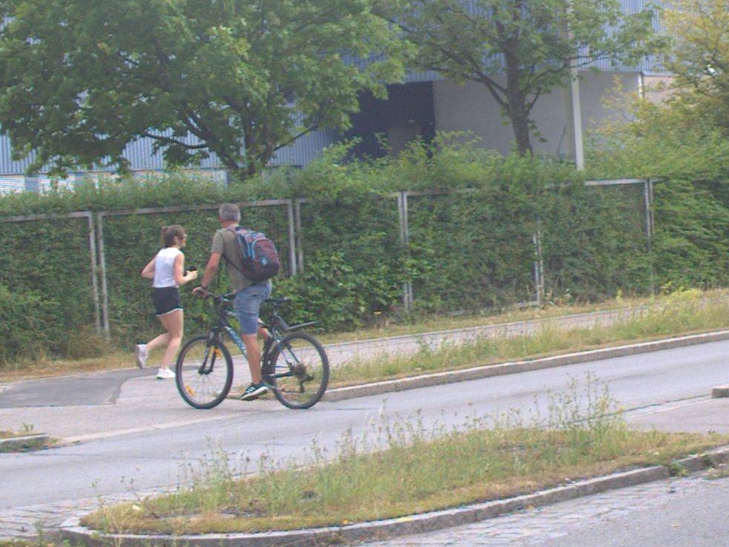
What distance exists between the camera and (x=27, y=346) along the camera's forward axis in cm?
2956

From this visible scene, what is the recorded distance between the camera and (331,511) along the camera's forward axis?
539 inches

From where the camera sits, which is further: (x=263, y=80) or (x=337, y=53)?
(x=337, y=53)

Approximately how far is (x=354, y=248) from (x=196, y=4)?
3.81m

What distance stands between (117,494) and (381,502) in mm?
2825

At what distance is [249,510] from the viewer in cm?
1412

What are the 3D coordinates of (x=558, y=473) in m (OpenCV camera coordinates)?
(1.13, 1.16, 14.83)

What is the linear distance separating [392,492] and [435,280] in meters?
19.3

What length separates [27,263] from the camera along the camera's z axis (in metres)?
29.6

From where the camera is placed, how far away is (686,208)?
38.1 meters

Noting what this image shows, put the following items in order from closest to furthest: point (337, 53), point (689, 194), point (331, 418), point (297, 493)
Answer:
point (297, 493) → point (331, 418) → point (337, 53) → point (689, 194)

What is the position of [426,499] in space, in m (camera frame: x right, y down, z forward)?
(0.34, 1.24, 13.98)

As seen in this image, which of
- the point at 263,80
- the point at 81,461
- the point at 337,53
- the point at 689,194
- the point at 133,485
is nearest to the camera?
the point at 133,485

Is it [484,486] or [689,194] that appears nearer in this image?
[484,486]

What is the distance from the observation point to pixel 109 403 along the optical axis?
23.4 m

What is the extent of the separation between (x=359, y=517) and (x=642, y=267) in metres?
24.0

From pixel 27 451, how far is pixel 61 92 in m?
14.1

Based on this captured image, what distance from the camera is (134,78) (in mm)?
32942

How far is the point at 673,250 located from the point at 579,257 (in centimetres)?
241

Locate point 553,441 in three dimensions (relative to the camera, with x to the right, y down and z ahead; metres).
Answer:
(1.23, 1.08, 16.49)

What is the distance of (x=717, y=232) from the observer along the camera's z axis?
38.4m

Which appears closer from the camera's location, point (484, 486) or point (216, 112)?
point (484, 486)

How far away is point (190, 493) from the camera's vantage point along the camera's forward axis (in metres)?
15.9
